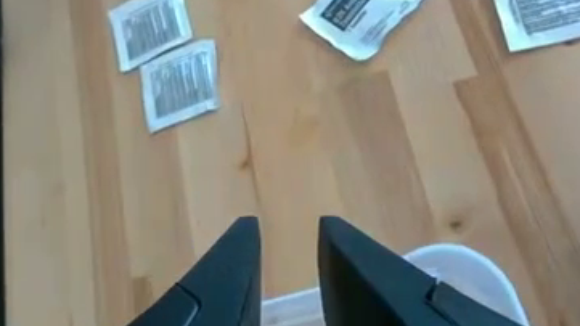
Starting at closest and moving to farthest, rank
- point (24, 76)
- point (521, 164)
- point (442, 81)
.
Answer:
point (521, 164) → point (442, 81) → point (24, 76)

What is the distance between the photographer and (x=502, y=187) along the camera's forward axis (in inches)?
10.46

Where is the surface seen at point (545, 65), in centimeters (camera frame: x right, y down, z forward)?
(12.9, -5.0, 27.5)

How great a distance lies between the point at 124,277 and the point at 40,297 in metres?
0.063

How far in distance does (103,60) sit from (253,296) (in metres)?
0.322

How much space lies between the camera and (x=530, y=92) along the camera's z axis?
274 millimetres

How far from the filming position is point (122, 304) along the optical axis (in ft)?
1.006

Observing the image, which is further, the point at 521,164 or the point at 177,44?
the point at 177,44

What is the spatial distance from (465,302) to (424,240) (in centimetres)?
20.3

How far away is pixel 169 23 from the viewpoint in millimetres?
350

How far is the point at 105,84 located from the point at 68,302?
147mm

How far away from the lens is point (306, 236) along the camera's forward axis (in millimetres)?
287

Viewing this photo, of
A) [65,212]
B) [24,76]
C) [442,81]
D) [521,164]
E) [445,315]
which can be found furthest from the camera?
[24,76]

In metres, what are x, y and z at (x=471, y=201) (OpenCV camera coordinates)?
(0.089, 0.019, 0.268)

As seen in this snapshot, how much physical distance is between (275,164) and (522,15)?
6.06 inches

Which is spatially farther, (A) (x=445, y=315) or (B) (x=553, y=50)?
(B) (x=553, y=50)

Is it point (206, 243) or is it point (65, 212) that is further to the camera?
point (65, 212)

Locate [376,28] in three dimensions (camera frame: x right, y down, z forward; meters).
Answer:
(0.049, -0.078, 0.305)

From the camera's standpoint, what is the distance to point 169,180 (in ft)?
1.049

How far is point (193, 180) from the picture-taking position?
315mm

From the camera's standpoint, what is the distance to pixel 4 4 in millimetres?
407

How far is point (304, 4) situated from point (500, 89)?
0.414 feet

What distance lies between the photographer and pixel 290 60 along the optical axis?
31.8 centimetres
